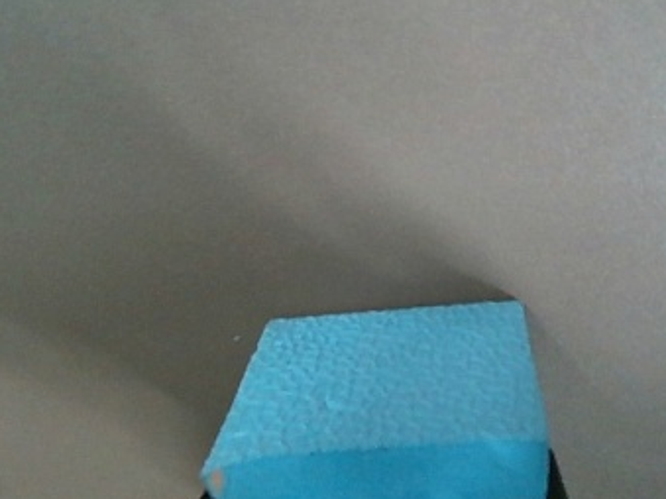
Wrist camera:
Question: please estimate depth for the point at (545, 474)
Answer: 5.0 inches.

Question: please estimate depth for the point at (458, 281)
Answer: 6.9 inches.

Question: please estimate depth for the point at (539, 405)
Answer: 5.2 inches.

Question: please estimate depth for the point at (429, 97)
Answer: 6.4 inches.

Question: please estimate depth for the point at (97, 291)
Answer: 7.5 inches.

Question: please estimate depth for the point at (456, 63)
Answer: 6.3 inches.

